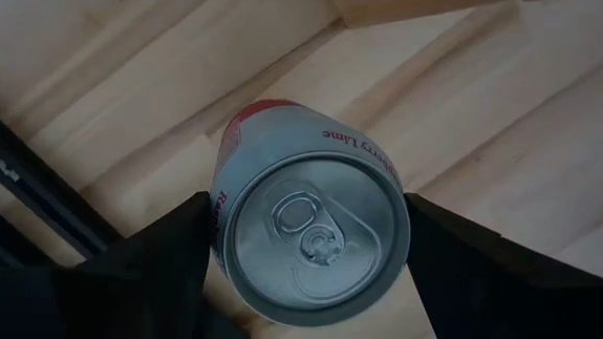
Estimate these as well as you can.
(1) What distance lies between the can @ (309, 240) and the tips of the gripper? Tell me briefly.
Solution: About 1.6 centimetres from the can.
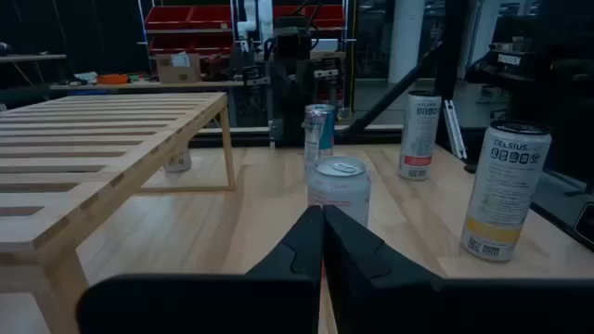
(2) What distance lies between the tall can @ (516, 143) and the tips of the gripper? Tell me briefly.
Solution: About 27.9 centimetres from the tall can @ (516, 143).
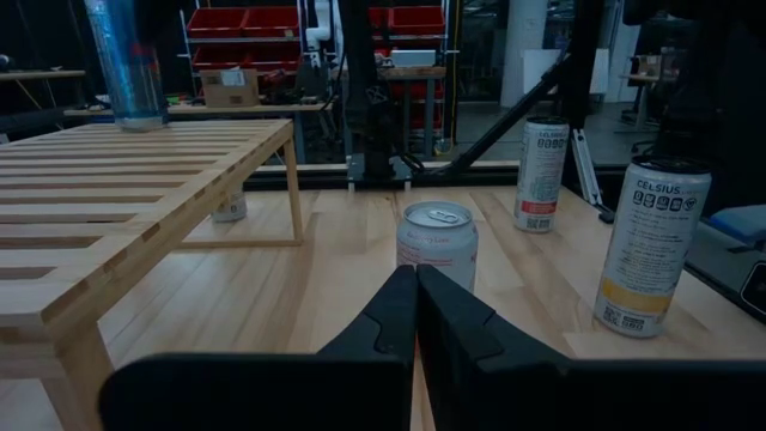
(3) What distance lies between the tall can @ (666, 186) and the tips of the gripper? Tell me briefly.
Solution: About 27.9 centimetres from the tall can @ (666, 186).
